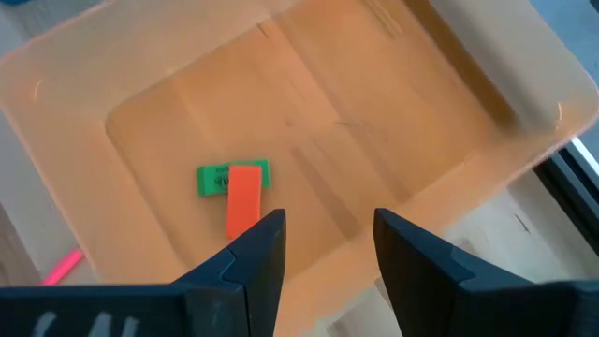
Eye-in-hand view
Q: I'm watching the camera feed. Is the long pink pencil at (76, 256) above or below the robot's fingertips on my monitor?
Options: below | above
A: below
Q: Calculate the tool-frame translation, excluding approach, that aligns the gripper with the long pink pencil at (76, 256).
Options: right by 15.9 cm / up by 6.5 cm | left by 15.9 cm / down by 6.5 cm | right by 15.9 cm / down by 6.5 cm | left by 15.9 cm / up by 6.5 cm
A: left by 15.9 cm / down by 6.5 cm
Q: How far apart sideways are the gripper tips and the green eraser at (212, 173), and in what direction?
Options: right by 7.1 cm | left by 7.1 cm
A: left by 7.1 cm
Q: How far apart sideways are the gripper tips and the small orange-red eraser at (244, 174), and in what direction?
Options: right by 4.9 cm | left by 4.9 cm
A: left by 4.9 cm
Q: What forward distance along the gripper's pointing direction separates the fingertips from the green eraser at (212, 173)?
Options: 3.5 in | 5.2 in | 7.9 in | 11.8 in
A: 3.5 in
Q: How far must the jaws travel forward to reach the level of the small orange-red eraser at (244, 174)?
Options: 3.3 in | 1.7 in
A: 3.3 in
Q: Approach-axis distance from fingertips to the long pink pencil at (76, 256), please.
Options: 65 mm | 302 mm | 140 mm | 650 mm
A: 65 mm
